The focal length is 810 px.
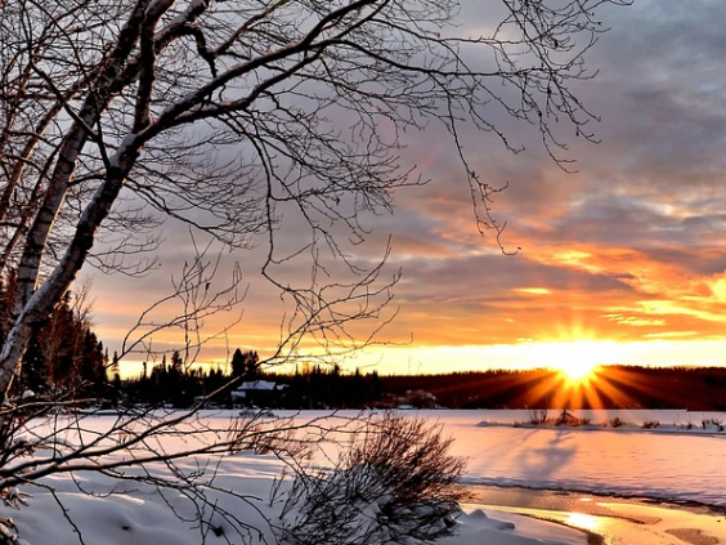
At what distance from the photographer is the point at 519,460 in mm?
23500

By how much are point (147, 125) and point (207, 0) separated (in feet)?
3.10

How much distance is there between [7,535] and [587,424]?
4183cm

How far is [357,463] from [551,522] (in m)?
3.71

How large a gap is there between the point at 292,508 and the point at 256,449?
5.72 meters

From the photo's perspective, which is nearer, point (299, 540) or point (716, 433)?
point (299, 540)

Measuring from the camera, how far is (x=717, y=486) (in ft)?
54.1

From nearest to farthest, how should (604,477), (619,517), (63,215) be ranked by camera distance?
(63,215) < (619,517) < (604,477)

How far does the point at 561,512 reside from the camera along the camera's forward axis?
45.9 ft

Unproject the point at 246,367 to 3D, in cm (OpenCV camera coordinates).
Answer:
(-60, 50, 431)

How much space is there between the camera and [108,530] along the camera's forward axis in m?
7.47

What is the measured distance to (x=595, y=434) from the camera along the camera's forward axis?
117 ft

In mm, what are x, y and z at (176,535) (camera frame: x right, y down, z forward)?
(-1743, 2497, 7848)

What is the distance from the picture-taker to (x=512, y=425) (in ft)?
146

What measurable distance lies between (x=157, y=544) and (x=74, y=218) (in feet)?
15.5

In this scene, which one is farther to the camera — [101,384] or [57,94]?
[101,384]

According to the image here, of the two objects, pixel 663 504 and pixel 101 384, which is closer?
pixel 101 384

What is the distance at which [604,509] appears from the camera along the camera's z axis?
14.2m

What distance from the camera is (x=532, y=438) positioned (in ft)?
110

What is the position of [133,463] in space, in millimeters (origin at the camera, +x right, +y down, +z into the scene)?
(-1028, 864, 3760)

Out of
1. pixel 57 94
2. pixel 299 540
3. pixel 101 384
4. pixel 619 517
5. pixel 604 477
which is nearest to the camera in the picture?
pixel 57 94

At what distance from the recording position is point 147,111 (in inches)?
184

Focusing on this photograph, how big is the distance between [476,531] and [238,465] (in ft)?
21.6
